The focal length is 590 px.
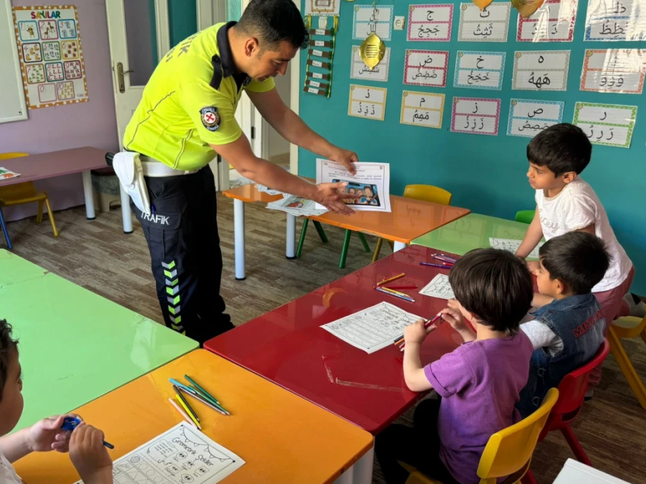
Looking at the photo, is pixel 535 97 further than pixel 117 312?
Yes

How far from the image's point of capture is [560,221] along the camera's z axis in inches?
93.2

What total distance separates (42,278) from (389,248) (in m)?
2.99

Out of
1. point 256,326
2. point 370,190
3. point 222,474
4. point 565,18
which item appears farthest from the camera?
point 565,18

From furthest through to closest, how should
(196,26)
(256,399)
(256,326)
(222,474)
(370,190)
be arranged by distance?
(196,26) > (370,190) > (256,326) > (256,399) > (222,474)

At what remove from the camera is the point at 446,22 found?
417 cm

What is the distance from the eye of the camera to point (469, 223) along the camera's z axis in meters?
3.07

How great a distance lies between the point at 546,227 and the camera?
244 cm

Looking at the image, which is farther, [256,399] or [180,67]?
[180,67]

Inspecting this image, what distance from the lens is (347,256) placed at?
4419 millimetres

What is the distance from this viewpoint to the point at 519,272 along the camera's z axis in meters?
1.49

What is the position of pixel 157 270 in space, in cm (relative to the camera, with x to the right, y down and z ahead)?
(-70, 12, 245)

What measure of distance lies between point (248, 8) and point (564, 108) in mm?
2558

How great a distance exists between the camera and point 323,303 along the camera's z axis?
2.00 metres

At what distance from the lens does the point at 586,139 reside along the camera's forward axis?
2.37 m

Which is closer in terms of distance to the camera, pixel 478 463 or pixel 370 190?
pixel 478 463

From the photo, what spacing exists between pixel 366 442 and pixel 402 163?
11.6 ft

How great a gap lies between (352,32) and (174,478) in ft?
13.4

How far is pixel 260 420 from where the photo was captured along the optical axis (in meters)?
1.36

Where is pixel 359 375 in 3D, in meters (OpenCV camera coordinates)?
(0.10, 0.36, 1.59)

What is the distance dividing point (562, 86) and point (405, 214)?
1.50 m

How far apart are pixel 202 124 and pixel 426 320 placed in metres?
1.01

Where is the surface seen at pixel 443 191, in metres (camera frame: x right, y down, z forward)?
(0.70, -0.29, 3.50)
